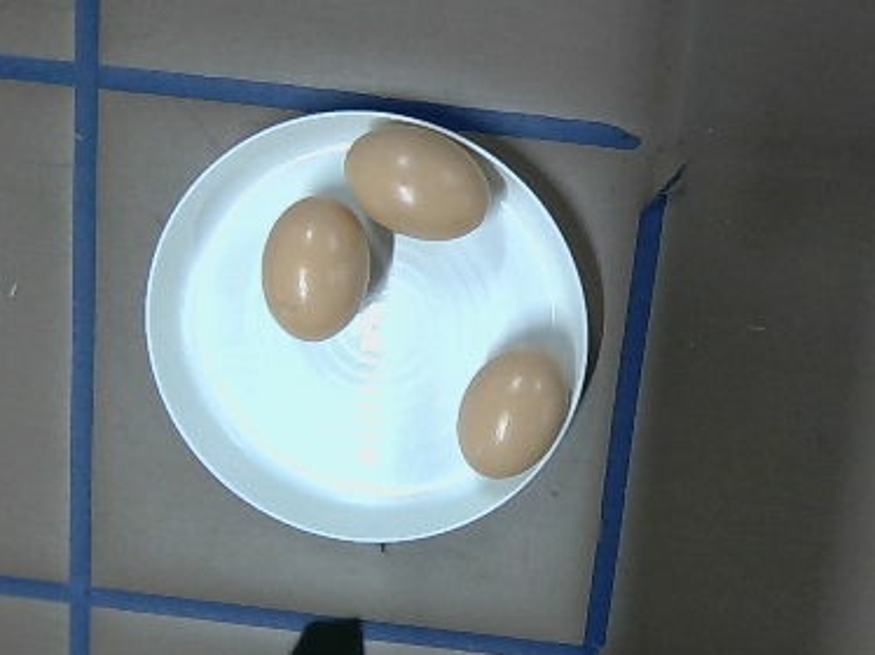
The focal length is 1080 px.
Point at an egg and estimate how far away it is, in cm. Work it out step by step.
Pixel: (415, 178)
Edges: (344, 160), (492, 205)
Size in pixels = √((492 - 344)² + (205 - 160)²) = 155 px
Real size ≈ 6.0 cm
Depth = focal length · real size / size in pixels = 1080 · 6.0 / 155 = 41.8 cm
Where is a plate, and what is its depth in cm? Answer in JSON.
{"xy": [356, 415], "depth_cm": 47.1}
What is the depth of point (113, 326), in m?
0.470
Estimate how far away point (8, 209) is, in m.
0.460
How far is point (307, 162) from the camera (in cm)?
44.3
